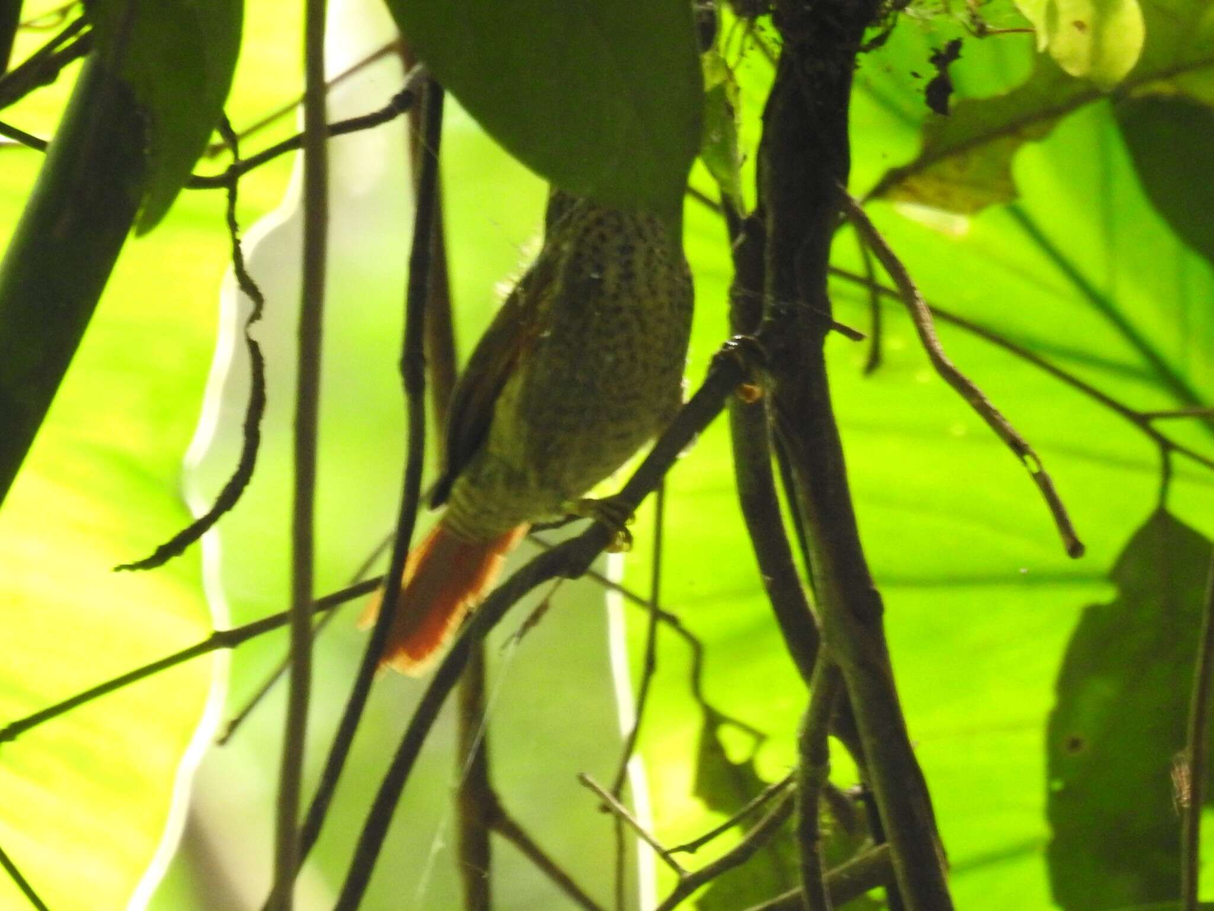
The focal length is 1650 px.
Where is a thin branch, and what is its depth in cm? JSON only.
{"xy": [409, 469], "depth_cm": 41.5}
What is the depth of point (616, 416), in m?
0.517
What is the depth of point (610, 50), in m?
0.304
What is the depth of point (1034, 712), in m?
0.591
